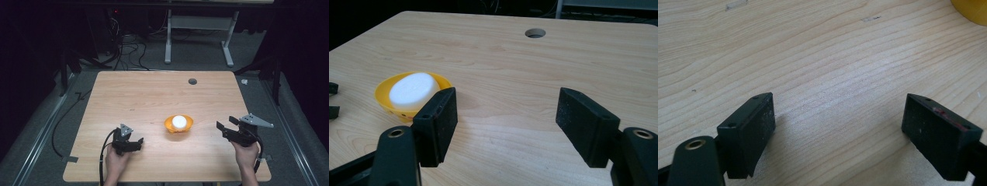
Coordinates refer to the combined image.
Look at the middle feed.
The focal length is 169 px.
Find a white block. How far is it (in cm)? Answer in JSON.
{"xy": [413, 90], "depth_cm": 22.5}
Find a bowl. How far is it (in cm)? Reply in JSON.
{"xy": [384, 94], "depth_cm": 25.0}
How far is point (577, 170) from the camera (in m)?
0.191
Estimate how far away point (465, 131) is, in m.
0.244
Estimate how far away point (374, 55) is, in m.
0.438
